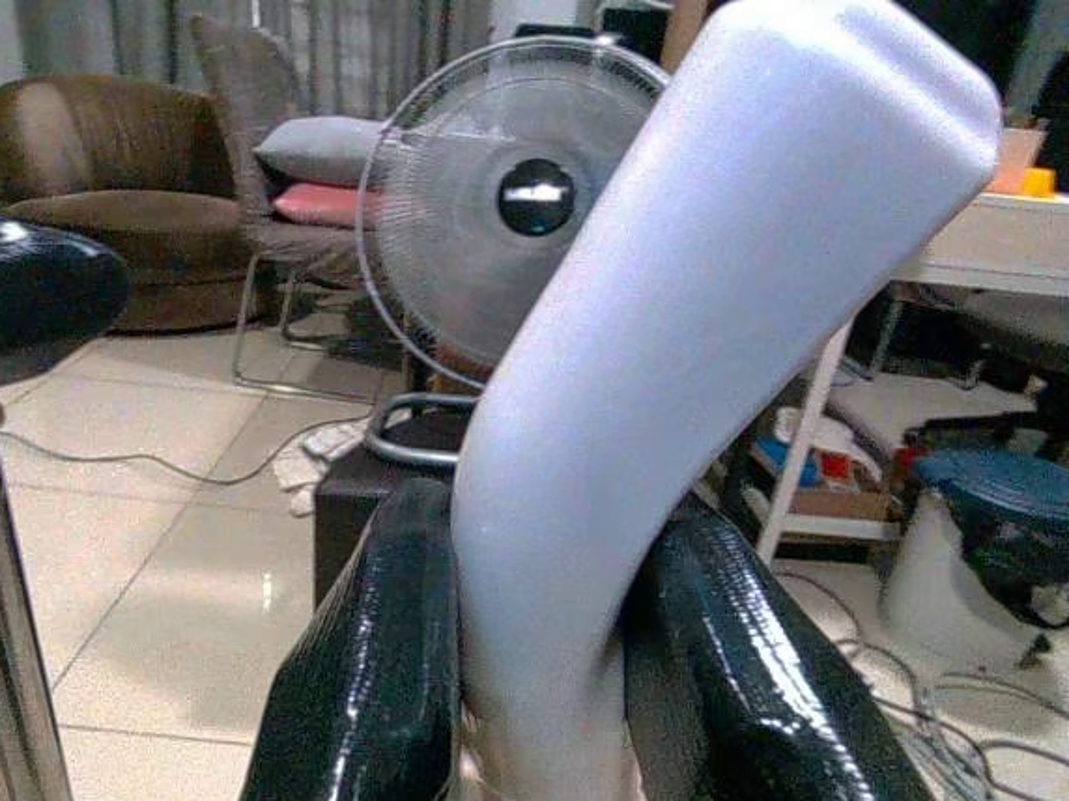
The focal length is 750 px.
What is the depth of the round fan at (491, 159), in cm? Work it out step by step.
Real size ≈ 39.7 cm
Edges: (390, 329), (565, 38)
Size in the image = √((565 - 390)² + (329 - 38)²) = 340 px
Distance = focal length · real size / size in the image = 750 · 39.7 / 340 = 87.6 cm
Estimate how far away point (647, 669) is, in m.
0.072
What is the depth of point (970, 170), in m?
0.063
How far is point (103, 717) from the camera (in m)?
0.889
